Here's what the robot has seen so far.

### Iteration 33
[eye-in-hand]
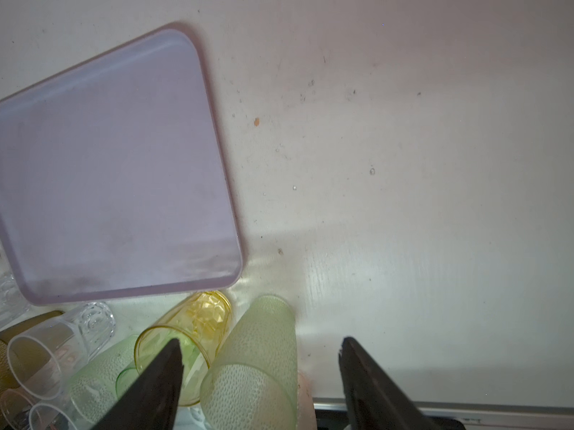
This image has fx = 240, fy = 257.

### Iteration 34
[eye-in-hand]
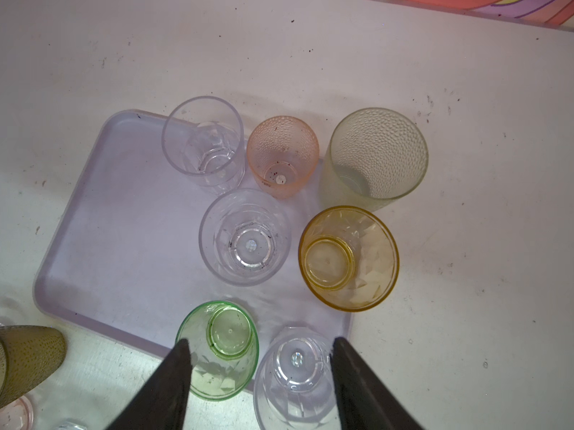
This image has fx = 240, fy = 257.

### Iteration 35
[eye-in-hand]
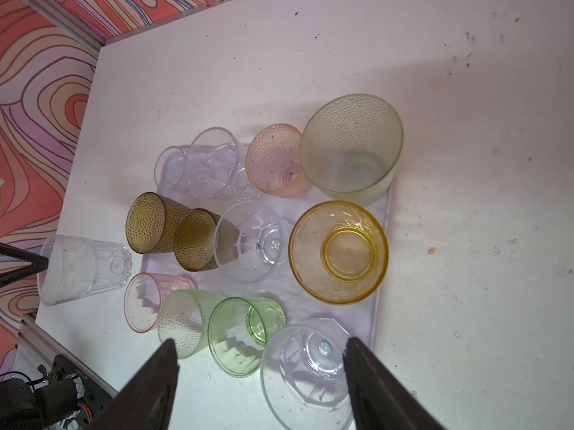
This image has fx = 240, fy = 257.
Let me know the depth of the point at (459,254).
10.4 inches
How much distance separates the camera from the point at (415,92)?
11.9 inches
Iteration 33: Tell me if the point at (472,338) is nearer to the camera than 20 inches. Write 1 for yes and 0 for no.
1
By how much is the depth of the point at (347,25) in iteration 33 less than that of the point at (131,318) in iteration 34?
1.7 inches
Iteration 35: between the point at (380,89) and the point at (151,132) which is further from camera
the point at (151,132)
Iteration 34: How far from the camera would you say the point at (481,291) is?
12.0 inches
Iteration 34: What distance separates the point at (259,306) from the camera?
11.2 inches
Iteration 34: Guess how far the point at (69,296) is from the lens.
10.6 inches
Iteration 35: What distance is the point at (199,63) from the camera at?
17.6 inches
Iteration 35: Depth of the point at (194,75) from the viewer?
17.5 inches
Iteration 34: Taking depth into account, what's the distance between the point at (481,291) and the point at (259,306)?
10.0 inches
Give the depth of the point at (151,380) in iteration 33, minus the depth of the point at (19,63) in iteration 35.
-16.9 inches
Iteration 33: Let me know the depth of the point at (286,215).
10.5 inches
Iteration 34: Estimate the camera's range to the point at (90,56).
13.9 inches
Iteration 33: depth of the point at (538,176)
9.3 inches
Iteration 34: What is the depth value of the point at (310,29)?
15.1 inches
